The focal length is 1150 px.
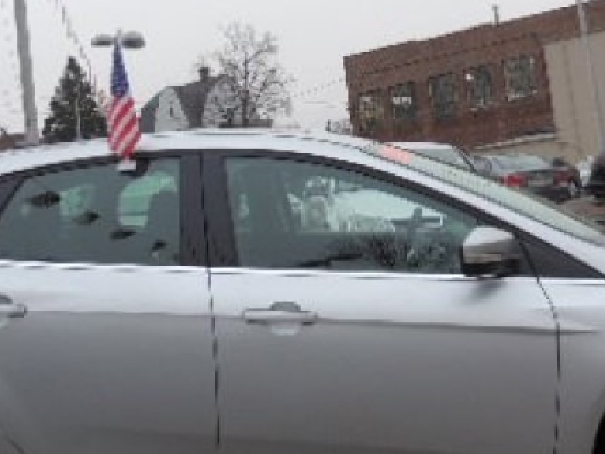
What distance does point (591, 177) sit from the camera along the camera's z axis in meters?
22.1

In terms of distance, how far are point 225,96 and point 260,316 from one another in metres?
45.2

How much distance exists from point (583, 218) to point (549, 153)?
129 feet

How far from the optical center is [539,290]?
12.1 ft

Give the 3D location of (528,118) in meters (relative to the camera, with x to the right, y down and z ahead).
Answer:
(9.91, -4.74, 50.17)

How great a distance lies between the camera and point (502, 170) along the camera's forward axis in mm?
21154

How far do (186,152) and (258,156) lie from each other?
25 centimetres

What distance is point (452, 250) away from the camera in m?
3.79

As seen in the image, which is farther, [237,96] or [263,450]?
[237,96]

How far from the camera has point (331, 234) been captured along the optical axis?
388cm

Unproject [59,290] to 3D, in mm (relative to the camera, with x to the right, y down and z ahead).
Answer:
(-793, 203, 3844)

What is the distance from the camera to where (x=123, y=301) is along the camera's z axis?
381cm

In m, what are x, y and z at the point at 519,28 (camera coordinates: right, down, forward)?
(9.60, -8.74, 50.16)

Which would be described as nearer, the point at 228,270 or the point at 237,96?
the point at 228,270

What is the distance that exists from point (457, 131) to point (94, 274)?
49.4m

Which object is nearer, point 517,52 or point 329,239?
point 329,239

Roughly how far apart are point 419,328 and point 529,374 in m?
0.37

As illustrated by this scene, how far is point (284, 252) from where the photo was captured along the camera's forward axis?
386cm

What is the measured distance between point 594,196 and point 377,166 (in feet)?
63.6

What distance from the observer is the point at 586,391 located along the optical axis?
362cm

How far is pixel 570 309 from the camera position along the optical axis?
3650mm
